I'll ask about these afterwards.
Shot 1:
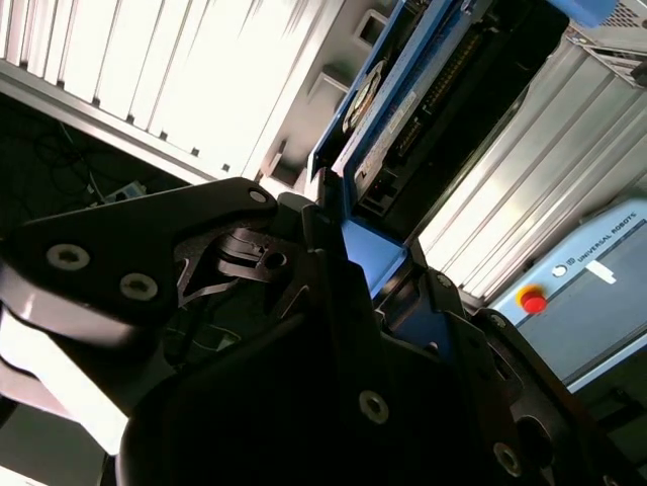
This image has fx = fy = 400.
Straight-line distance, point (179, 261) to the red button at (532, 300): 52 centimeters.
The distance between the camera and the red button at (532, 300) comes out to 51 centimeters.
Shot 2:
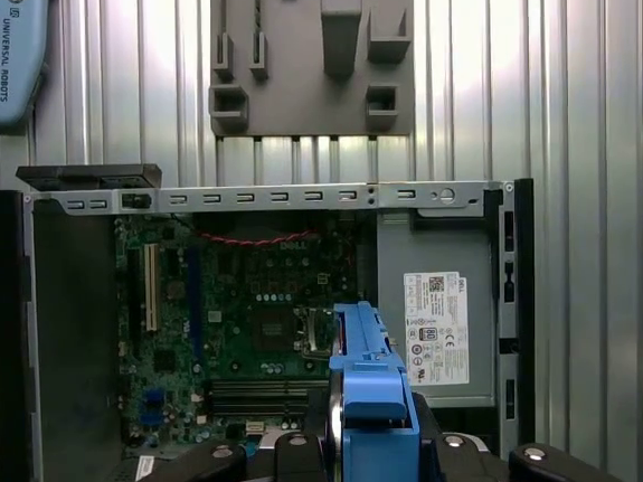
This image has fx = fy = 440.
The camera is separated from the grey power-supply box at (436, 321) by 30 centimeters.
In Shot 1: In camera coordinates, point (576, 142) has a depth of 46 centimeters.
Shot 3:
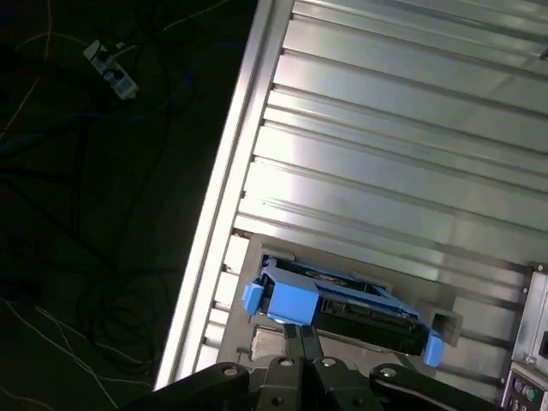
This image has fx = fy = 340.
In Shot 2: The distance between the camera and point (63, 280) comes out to 34 centimeters.
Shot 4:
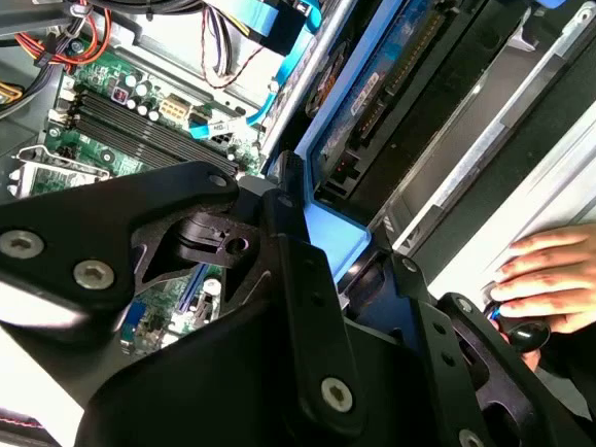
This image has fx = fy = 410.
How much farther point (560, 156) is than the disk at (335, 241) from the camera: 22 centimeters.
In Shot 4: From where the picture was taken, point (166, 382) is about 6 centimeters away.
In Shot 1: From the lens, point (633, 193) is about 47 centimeters away.
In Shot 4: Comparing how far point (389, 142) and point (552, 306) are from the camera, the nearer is point (389, 142).
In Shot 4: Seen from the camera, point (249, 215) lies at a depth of 11 centimeters.
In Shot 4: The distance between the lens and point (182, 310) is 41 centimeters.
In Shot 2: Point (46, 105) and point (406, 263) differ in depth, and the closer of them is point (406, 263).
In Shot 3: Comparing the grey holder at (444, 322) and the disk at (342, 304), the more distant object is the grey holder.
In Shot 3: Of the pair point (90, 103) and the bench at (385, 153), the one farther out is point (90, 103).
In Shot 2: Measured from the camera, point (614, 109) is 44 centimeters away.
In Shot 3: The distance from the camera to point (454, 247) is 35 centimeters.
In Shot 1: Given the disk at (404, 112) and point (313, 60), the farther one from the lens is point (313, 60).
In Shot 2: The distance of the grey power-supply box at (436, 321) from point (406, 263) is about 4 centimeters.
